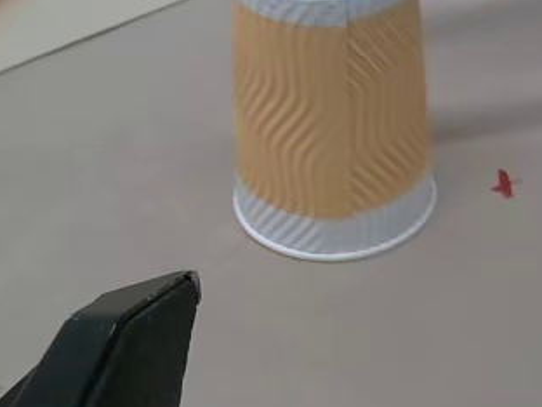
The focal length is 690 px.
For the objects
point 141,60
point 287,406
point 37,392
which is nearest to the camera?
point 37,392

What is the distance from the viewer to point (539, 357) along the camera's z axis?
0.628 feet

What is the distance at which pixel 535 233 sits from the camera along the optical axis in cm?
23.0

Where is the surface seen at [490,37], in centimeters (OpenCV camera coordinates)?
(10.9, -8.3, 33.4)

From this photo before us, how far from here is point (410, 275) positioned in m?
0.222

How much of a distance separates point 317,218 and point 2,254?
0.368 feet

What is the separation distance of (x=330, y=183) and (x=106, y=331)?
15.2 cm

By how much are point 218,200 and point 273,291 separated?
52 millimetres

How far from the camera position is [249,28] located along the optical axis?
20.7 cm

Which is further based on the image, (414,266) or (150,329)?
(414,266)

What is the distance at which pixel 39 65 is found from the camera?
13.98 inches

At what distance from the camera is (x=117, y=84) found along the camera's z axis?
1.101ft

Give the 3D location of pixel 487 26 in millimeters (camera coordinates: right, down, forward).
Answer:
(110, -90, 342)

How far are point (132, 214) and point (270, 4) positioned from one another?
10.2 centimetres

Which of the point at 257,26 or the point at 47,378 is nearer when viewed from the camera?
the point at 47,378

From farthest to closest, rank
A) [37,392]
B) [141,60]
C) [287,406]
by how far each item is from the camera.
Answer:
[141,60] → [287,406] → [37,392]

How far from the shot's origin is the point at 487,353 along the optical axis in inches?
7.69

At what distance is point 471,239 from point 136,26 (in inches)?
8.88

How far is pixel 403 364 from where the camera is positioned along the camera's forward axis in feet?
0.645

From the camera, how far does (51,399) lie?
0.068 meters

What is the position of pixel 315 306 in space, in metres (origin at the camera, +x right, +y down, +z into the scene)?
(0.014, 0.033, 0.217)

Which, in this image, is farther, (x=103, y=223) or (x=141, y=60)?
(x=141, y=60)

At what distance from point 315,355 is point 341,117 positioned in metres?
0.073
